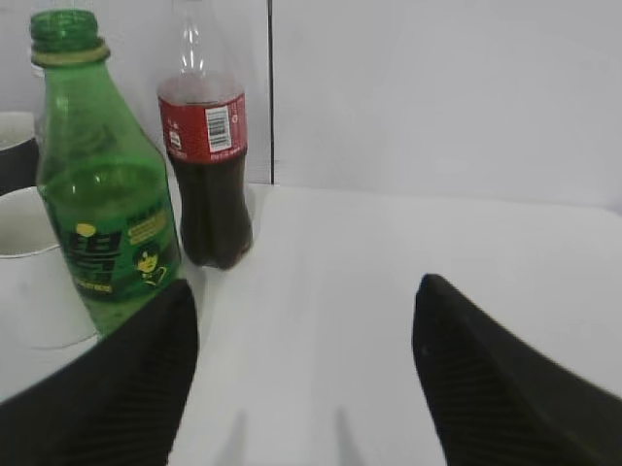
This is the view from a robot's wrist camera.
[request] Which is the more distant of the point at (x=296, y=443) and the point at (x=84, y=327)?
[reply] The point at (x=84, y=327) is the farther one.
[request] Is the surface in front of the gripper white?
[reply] Yes, the surface is white.
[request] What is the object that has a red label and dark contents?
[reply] It is a bottle of dark soda.
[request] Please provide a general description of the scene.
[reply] A green bottle and a dark soda bottle with a red label stand at the left of a white surface, beside some rounded white objects. Two dark gripper fingers extend into view from the bottom, and most of the surface between and beyond them is empty.
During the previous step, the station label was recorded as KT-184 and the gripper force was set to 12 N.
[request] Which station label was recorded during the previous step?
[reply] KT-184
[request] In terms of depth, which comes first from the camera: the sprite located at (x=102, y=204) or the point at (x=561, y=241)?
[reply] The sprite located at (x=102, y=204) is closer.
